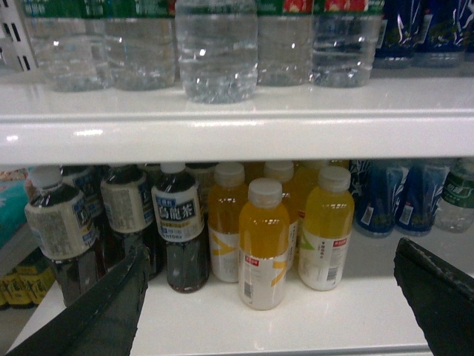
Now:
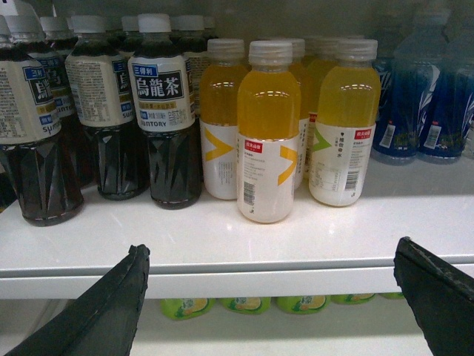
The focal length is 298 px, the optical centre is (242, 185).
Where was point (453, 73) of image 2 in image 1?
[422, 167]
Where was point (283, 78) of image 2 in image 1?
[275, 213]
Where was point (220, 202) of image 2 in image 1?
[224, 284]
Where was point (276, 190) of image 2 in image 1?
[270, 290]
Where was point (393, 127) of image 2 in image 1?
[372, 208]
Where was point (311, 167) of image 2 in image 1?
[300, 258]
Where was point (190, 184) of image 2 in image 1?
[200, 274]
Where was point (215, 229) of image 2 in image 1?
[221, 317]
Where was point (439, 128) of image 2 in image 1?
[411, 208]
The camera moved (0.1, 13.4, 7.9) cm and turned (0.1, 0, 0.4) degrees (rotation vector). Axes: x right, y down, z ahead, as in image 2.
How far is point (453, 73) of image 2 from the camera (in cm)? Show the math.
Match in image 1: (422, 167)
Lens distortion: small
Corrected for the turn = (422, 167) rotated by (-0.1, 0, -0.4) degrees = (422, 166)
Disparity in y = 166 − 73 = 93 px
Pixels from centre = 166 − 185 = -19 px
Depth = (focal length × move down − pixels from centre × move ahead) ÷ disparity = (298 × 13.4 − (-19) × 7.9) ÷ 93 = (3993.2 − (-150.1)) ÷ 93 = 4143.3 ÷ 93 = 44.6 cm
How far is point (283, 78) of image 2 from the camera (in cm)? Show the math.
Match in image 1: (275, 213)
Lens distortion: small
Corrected for the turn = (275, 213) rotated by (-0.1, 0, -0.4) degrees = (275, 213)
Disparity in y = 213 − 78 = 135 px
Pixels from centre = 213 − 185 = 28 px
Depth = (focal length × move down − pixels from centre × move ahead) ÷ disparity = (298 × 13.4 − 28 × 7.9) ÷ 135 = (3993.2 − 221.2) ÷ 135 = 3772 ÷ 135 = 27.9 cm
